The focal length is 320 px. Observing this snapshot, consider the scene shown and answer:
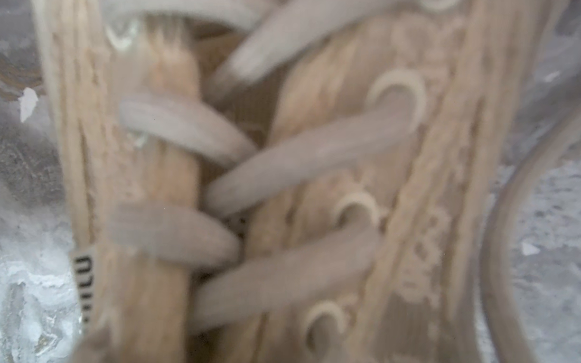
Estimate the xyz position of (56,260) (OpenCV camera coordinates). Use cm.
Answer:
(-10.0, 3.2, 11.7)

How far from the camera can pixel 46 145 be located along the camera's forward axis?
10.7cm

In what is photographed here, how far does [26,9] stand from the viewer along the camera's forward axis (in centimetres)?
9.7

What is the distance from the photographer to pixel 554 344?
116 mm

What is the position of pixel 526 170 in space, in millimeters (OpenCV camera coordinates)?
(62, -2, 104)

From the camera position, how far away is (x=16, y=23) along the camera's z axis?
0.321 feet

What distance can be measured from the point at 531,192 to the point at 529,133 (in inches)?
0.62

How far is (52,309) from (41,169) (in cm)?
6.2

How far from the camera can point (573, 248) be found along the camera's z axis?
10.9 cm

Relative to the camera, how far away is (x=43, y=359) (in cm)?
13.0

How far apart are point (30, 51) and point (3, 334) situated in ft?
0.423

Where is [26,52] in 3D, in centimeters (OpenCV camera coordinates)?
(-9.4, -4.4, 10.0)

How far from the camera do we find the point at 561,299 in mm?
112

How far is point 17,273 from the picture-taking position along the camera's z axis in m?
0.120

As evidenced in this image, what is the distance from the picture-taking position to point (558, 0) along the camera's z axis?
96 millimetres
